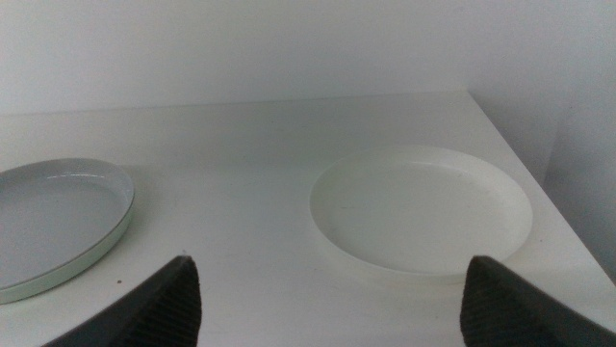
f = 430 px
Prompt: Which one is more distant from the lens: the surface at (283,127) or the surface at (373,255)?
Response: the surface at (283,127)

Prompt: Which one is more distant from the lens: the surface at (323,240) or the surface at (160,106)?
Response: the surface at (160,106)

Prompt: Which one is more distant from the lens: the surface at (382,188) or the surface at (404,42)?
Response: the surface at (404,42)

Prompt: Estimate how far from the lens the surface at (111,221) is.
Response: 0.401 m

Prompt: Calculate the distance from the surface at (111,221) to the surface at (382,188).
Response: 0.253 m

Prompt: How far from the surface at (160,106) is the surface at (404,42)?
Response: 0.350 m

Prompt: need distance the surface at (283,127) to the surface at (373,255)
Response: 0.256 m

